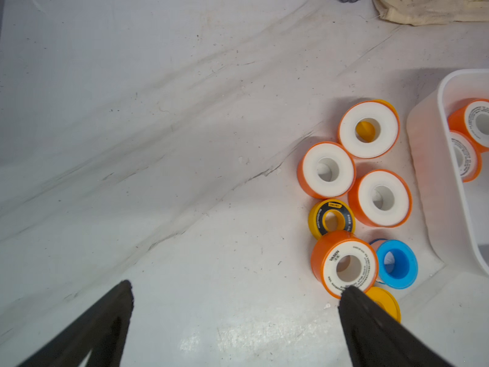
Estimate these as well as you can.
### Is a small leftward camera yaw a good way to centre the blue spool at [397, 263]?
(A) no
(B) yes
A

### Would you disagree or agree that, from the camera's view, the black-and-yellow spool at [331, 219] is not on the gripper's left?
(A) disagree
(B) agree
B

